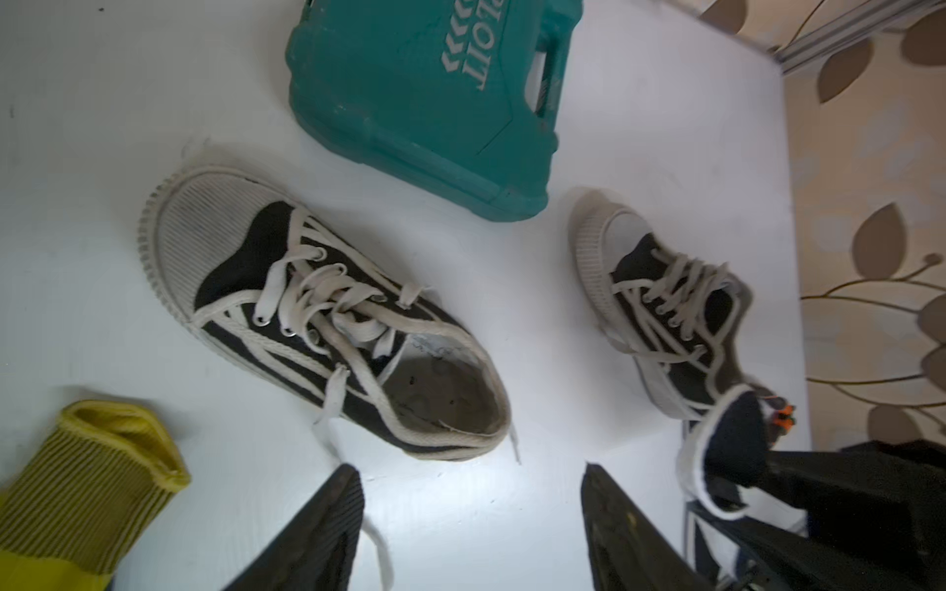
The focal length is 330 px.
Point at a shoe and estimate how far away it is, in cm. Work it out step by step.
Pixel: (254, 276)
Endpoints: (149, 199), (495, 445)
Size in pixels = sqrt((495 - 149)^2 + (445 - 199)^2) = 425 px
True size: about 22.0 cm
Depth = focal length * true size / size in pixels = 330 * 22.0 / 425 = 17.1 cm
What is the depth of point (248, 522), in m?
0.206
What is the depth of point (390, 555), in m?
0.243
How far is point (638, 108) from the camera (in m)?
0.389
